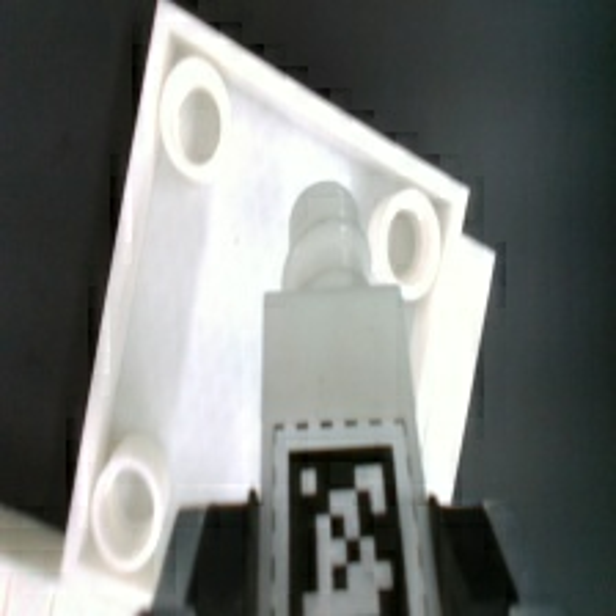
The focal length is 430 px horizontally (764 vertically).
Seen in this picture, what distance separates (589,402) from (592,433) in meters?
0.011

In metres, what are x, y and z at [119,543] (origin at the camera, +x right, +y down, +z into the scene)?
(-0.096, 0.067, 0.217)

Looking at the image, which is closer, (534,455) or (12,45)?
(12,45)

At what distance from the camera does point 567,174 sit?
0.269 m

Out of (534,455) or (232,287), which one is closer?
(232,287)

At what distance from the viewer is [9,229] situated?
22.7cm

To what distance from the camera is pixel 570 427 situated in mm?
276

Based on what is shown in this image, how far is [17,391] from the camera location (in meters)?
0.228

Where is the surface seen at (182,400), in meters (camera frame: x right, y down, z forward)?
(-0.071, 0.030, 0.238)

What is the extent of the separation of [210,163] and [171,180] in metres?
0.022

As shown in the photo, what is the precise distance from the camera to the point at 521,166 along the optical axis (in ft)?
0.870

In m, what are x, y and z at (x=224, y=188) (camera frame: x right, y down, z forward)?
(-0.048, -0.035, 0.237)

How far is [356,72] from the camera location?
24.8cm

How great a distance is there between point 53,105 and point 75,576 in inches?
5.31

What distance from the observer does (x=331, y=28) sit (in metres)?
0.244

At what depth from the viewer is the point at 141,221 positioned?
8.98 inches

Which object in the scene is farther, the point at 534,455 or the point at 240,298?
the point at 534,455

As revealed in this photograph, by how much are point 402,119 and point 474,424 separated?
11.3 cm

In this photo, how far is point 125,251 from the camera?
0.220 m

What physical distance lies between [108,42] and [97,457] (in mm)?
121

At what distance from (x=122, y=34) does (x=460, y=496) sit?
0.245m
